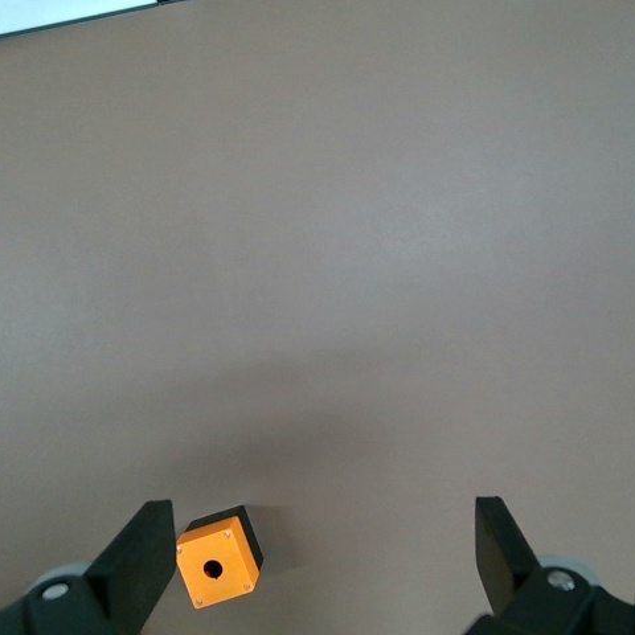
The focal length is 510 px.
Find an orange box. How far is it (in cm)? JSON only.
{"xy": [218, 554], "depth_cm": 56.6}
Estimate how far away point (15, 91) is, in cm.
59.4
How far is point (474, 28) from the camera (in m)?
0.583
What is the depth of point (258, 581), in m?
0.634
